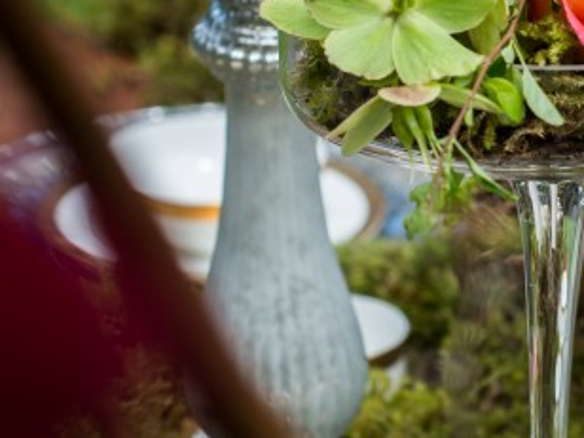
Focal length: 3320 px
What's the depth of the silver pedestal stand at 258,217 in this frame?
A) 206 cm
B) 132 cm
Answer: B) 132 cm
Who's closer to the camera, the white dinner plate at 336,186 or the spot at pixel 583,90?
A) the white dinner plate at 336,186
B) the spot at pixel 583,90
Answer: B) the spot at pixel 583,90
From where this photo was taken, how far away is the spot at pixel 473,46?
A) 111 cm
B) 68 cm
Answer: A) 111 cm
